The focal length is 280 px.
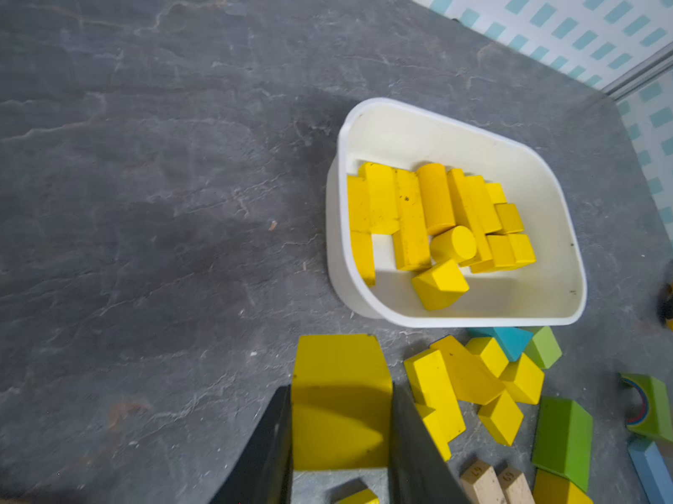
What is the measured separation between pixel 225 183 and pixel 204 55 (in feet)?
0.377

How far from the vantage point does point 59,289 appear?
164 mm

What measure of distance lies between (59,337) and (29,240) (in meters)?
0.057

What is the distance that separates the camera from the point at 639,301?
407mm

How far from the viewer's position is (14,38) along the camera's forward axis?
0.617ft

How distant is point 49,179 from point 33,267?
53 mm

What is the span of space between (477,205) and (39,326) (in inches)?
13.18

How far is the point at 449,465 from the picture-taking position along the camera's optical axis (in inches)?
9.01

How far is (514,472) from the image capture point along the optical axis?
0.788 feet

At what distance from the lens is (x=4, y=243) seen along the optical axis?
0.525 ft

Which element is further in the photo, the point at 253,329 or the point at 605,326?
the point at 605,326

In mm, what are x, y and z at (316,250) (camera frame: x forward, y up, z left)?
(232, 1, 17)

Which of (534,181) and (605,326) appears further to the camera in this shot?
(605,326)

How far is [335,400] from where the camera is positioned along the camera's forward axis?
8.2 centimetres

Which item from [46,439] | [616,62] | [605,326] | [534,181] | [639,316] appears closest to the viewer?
[46,439]

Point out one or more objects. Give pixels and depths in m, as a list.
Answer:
- yellow block (340, 379): 0.083 m
- bin (456, 127): 0.242 m

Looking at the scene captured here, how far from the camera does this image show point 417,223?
0.844 ft

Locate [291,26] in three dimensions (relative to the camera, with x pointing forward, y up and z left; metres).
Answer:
(0.287, 0.220, 0.047)
